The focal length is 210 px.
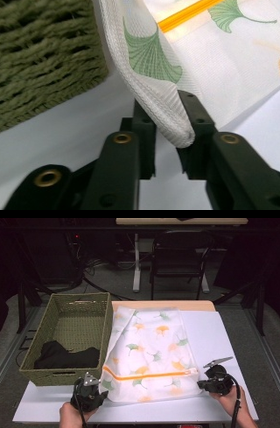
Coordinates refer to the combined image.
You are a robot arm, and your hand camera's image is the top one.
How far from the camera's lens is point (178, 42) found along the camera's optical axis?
16.3 centimetres

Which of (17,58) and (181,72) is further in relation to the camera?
(181,72)

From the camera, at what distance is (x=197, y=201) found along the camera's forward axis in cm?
13.5

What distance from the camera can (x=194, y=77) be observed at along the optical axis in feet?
0.505

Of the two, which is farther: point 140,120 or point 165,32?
point 165,32

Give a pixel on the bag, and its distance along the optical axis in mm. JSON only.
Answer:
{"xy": [235, 65], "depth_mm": 163}

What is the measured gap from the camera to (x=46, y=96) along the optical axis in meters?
0.128

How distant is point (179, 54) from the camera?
16.0 centimetres

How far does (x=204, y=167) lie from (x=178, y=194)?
6.3cm

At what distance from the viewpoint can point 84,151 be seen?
140 mm

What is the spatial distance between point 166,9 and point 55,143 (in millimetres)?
133

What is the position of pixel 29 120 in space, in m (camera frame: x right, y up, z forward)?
(-0.075, -0.011, 0.143)

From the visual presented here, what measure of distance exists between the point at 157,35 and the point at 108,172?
0.117 metres

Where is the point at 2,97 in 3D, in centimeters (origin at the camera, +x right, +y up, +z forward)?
(-6.8, 0.4, 10.6)

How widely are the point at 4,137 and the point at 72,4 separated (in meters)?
0.105

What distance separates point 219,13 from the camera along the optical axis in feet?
0.574

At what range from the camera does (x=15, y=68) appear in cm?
9.7

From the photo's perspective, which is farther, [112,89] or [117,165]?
[112,89]
